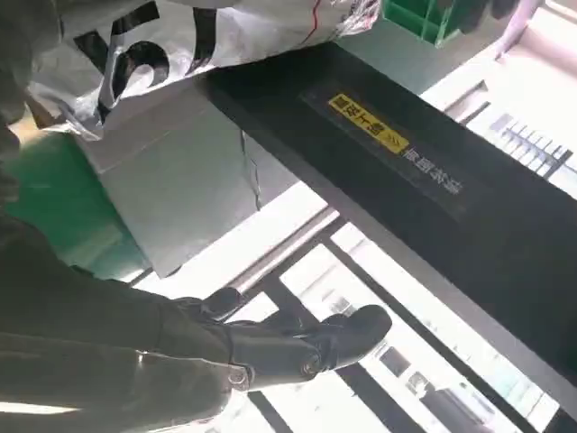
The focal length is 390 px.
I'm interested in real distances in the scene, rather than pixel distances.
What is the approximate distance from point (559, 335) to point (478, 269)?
7.0 centimetres

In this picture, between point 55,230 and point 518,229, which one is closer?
point 518,229

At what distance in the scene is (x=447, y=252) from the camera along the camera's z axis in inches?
12.43

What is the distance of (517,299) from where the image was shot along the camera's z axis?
0.965 feet

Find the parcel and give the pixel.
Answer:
(202, 36)

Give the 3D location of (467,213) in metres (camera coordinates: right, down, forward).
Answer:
(0.153, -0.003, 0.333)

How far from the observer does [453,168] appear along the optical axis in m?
0.358

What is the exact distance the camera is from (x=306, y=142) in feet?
1.231

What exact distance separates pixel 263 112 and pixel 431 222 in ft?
0.640

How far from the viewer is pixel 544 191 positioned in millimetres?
346

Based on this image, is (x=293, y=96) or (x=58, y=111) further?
(x=293, y=96)

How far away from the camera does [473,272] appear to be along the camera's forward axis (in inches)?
12.03

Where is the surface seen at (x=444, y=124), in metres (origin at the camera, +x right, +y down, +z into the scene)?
(0.155, -0.091, 0.387)

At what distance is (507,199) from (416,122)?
0.112 meters

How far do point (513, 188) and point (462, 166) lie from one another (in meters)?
0.048

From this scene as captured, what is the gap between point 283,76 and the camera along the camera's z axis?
424 millimetres

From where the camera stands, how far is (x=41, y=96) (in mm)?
283
